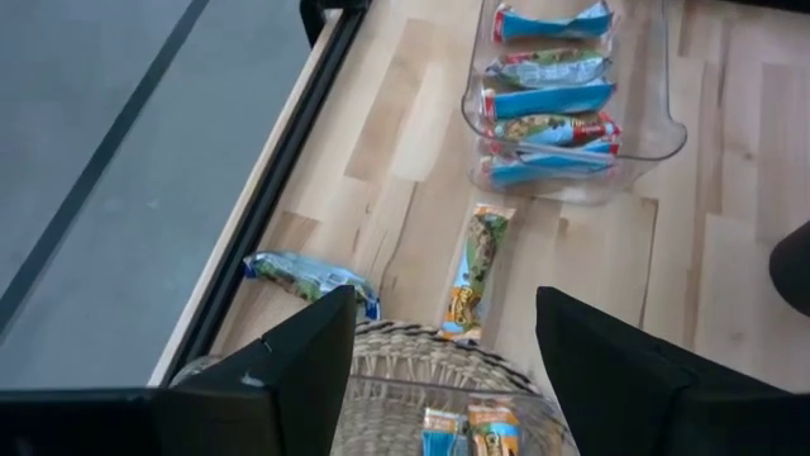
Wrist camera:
**Question:** Would reaching the multicoloured bar at [477, 274] require the gripper fingertips to move farther than 0.1 metres in a straight line?
**Answer:** yes

**Question:** From the camera's view, to reach the blue bar at [310, 274], which way must the multicoloured bar at [477, 274] travel horizontally?
**Answer:** left

